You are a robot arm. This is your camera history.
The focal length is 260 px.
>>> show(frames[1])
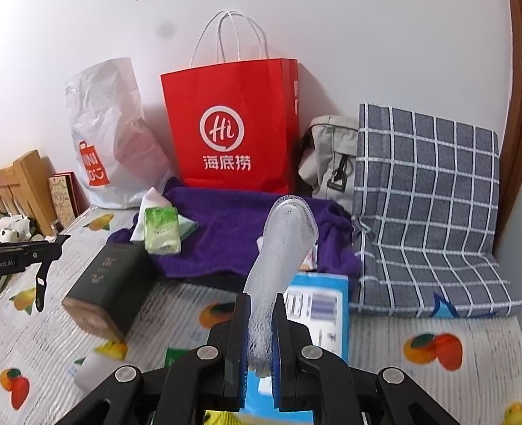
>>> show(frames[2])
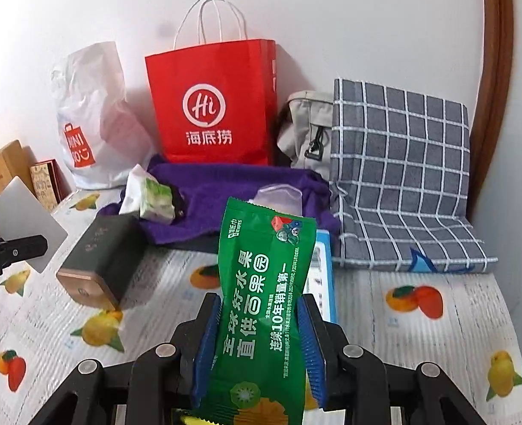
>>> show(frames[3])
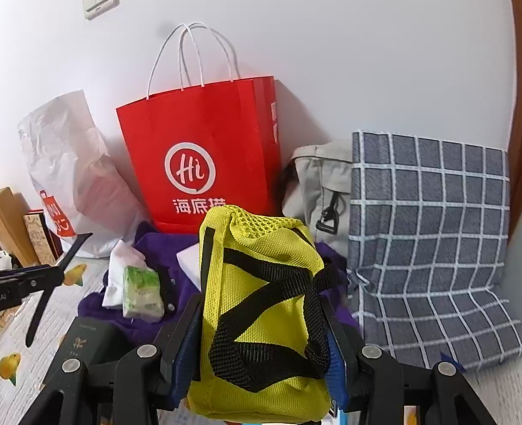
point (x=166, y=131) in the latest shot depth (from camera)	0.36 m
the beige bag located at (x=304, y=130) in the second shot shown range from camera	0.47 m
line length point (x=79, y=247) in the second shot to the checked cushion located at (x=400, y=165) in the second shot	0.49 m
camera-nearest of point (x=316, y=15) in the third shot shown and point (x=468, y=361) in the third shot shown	Point (x=468, y=361) in the third shot shown
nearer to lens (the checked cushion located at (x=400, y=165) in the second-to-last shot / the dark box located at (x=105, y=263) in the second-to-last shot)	The dark box
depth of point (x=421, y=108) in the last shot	0.37 m
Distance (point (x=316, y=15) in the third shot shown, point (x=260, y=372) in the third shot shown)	0.45 m
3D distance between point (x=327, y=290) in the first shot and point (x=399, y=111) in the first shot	0.28 m
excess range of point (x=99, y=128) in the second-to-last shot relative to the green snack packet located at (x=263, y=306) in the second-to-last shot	0.31 m
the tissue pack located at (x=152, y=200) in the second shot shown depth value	0.39 m
